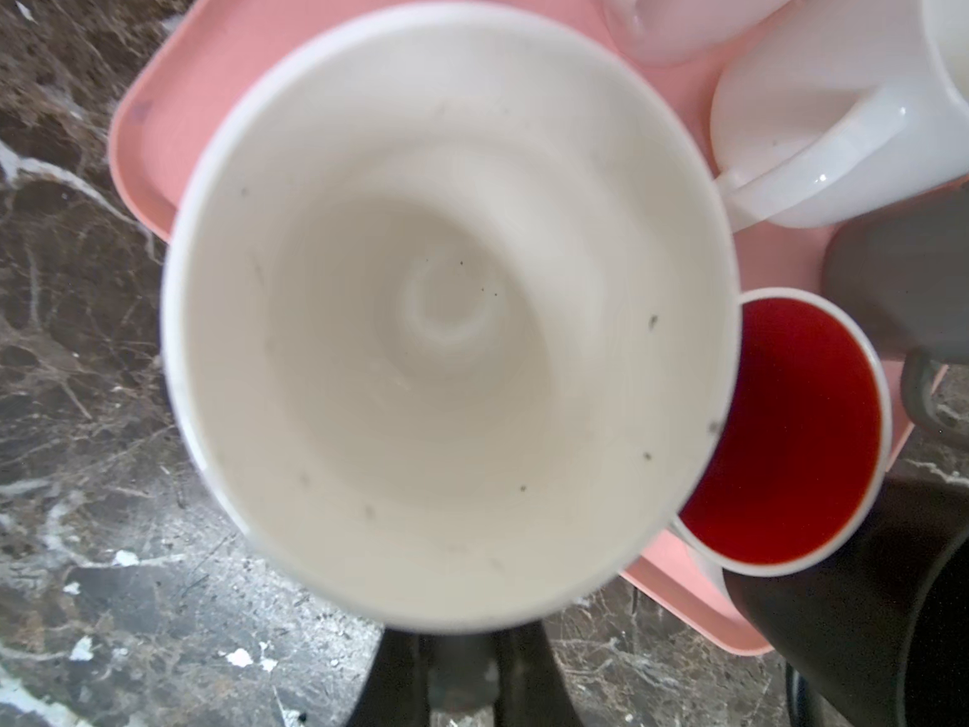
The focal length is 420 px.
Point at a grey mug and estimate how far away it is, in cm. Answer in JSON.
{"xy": [947, 268], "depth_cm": 17.1}
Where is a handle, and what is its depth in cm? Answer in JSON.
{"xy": [759, 198], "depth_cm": 15.5}
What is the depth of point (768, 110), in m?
0.172
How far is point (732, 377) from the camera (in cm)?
6.7
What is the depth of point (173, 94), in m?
0.171
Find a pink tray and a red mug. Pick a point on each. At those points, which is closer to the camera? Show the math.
Pink tray: at (254, 15), depth ≈ 17.7 cm
Red mug: at (784, 496), depth ≈ 15.1 cm
Comparison: 15.1 < 17.7
Answer: red mug
